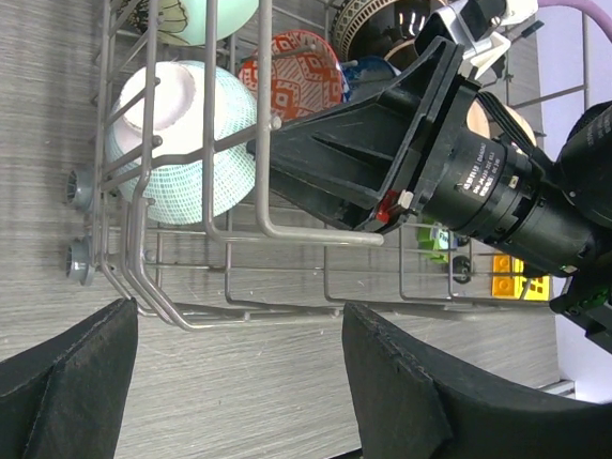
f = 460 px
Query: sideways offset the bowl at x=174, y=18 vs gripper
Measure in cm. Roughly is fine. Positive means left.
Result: 5
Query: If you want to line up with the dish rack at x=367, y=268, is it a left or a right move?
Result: right
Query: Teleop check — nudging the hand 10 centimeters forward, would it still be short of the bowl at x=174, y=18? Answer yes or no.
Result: yes
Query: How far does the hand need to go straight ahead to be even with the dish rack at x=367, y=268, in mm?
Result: 235
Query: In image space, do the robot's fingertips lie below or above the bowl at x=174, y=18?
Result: below
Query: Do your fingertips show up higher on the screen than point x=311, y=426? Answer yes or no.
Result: yes
